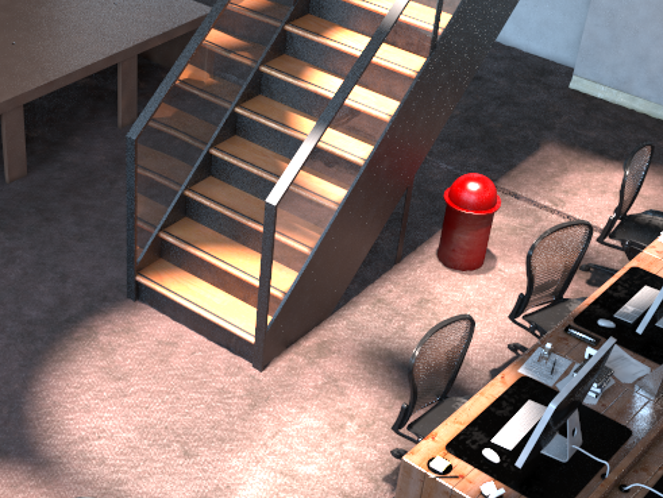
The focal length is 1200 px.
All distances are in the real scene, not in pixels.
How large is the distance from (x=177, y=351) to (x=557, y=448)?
8.87 ft

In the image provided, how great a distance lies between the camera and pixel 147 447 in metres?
7.09

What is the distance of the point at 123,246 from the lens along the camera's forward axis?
8.83 metres

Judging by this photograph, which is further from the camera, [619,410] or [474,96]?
[474,96]

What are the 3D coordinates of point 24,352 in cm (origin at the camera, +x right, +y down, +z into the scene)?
(-201, 68, 769)

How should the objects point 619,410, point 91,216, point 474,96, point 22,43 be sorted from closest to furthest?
1. point 619,410
2. point 91,216
3. point 22,43
4. point 474,96

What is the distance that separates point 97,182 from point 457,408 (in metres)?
3.93

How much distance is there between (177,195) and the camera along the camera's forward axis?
27.1 ft

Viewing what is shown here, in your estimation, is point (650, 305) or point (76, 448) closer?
point (76, 448)

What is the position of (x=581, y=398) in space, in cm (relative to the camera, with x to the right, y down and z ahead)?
(126, 76, 616)

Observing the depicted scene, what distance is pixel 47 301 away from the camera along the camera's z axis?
818 centimetres

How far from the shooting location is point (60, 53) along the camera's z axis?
9.76 meters

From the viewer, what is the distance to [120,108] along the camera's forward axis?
1020 centimetres

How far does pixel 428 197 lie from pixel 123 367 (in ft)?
10.7

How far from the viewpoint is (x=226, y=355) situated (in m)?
7.89

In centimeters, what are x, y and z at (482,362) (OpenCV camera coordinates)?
(101, 76, 810)

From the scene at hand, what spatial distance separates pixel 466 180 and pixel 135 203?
2.43 m

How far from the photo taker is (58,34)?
1005 cm

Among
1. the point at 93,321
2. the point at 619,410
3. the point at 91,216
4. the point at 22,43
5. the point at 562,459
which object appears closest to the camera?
the point at 562,459

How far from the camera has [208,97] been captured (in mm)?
8128

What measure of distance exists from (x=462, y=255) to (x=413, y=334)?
35.8 inches

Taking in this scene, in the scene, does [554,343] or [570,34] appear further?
[570,34]

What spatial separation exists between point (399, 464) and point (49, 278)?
2.92 m
